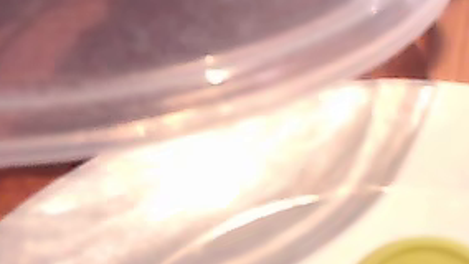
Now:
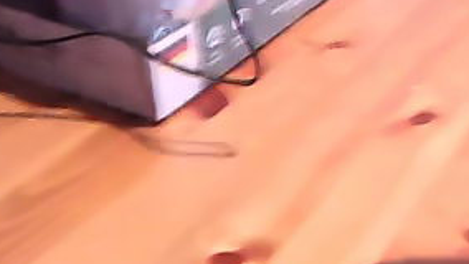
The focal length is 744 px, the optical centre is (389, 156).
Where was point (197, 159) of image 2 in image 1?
out of view
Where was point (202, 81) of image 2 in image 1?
out of view
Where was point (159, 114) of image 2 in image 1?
out of view
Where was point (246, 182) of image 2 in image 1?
out of view
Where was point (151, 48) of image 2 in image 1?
out of view
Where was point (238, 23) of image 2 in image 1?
out of view
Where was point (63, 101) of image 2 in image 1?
out of view
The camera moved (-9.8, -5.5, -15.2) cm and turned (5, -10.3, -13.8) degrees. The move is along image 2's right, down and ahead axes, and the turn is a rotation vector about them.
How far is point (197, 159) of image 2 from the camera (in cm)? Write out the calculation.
Same point in image 1: out of view, so can't triangulate
Depth ≈ 43.4 cm
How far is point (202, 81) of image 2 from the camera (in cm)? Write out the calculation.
Same point in image 1: out of view, so can't triangulate
Depth ≈ 47.8 cm
